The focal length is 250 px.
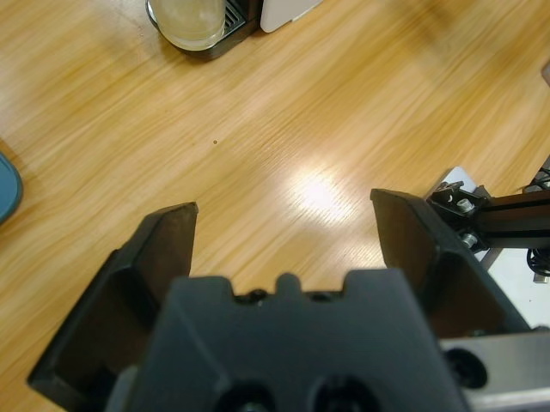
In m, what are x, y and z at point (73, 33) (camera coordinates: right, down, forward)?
(-0.210, -0.191, 0.249)

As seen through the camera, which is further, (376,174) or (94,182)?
(376,174)

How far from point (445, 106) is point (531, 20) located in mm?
275

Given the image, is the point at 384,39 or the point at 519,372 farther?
the point at 384,39

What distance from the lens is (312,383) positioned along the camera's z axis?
0.133 ft

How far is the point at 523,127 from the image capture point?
36.8 centimetres

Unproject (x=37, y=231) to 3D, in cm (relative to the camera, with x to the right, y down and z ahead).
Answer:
(-22.6, 0.8, 23.3)

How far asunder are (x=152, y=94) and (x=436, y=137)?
0.34 meters

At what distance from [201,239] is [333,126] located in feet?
0.66

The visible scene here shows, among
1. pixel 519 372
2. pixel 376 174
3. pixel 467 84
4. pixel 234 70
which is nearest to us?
pixel 519 372

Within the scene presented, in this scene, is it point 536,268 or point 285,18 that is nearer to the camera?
point 536,268

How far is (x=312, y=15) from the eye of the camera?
30.8cm

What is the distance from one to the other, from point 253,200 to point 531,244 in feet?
0.91

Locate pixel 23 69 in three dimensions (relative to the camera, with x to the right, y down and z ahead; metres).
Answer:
(-0.252, -0.151, 0.237)

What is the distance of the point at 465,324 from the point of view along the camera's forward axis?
7.0cm

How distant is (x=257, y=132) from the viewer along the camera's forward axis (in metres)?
0.28

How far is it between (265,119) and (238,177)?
7.3cm

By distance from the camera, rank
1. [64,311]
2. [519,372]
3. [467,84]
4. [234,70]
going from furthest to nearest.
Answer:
[467,84] → [234,70] → [64,311] → [519,372]

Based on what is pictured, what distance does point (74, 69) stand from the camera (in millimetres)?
248

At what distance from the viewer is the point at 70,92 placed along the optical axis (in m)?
0.25

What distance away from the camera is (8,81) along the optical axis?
0.23m

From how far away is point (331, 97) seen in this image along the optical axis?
1.002ft

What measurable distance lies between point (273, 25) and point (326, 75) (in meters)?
0.08
